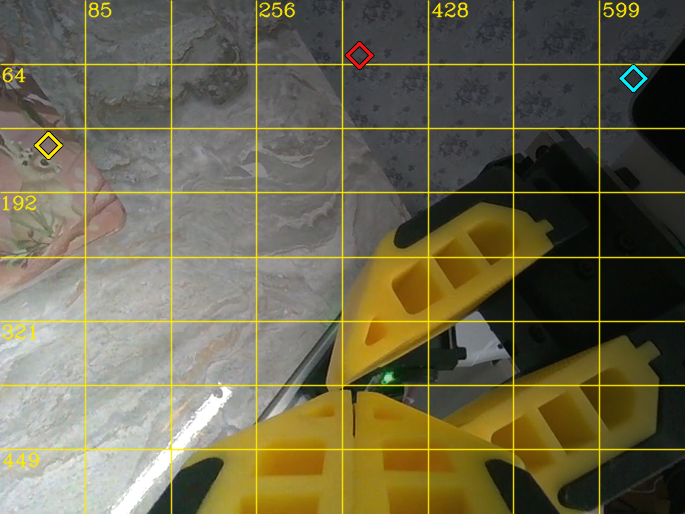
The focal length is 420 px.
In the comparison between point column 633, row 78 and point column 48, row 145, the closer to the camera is point column 48, row 145.
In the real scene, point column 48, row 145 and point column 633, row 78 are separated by 61.7 centimetres, point to point.
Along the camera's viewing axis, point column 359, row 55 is 66.0 centimetres out.
